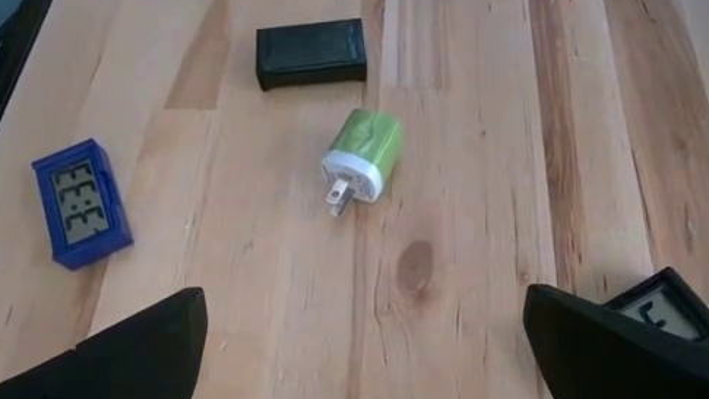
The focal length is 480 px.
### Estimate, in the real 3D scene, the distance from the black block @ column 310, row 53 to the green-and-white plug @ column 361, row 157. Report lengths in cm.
8.4 centimetres

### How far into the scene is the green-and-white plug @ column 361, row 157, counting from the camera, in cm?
22.2 centimetres

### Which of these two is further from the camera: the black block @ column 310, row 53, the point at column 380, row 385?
the black block @ column 310, row 53

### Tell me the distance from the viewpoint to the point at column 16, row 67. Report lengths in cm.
29.5 centimetres

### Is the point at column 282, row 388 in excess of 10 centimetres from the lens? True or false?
true

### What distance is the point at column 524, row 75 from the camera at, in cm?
27.8 centimetres

